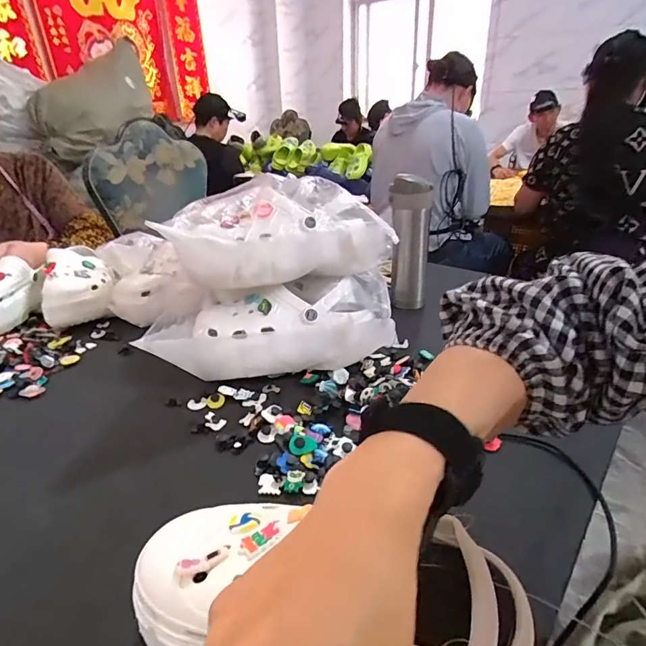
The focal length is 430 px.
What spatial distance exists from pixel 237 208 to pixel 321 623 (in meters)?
0.492

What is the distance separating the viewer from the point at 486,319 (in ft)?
0.848

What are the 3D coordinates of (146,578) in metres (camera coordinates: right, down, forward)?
(-0.111, 0.161, 0.273)

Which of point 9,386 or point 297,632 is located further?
point 9,386

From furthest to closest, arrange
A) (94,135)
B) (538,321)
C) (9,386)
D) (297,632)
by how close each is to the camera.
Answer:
(94,135) > (9,386) > (538,321) > (297,632)

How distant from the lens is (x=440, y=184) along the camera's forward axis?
56.30 inches

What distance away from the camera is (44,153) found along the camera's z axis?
2.378 metres

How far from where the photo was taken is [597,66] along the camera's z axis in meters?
1.358

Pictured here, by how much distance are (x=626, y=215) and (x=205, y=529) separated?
163.8cm

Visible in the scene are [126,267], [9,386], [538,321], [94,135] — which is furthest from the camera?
[94,135]

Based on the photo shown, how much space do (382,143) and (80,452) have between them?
1386 millimetres

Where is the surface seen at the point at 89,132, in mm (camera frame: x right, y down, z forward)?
(-1260, -1027, 2343)

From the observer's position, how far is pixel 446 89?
1.491m

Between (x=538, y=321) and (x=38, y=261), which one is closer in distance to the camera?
(x=538, y=321)

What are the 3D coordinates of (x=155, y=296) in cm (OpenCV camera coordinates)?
(-29.1, -4.6, 75.3)

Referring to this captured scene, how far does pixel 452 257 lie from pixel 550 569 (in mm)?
1309

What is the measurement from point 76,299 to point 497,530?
27.38 inches

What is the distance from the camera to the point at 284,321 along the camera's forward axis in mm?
568

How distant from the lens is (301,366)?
0.573m

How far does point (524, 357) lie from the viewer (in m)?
0.240

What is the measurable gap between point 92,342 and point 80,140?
2123mm

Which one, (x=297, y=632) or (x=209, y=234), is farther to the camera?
(x=209, y=234)

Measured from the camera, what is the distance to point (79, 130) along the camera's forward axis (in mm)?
2315
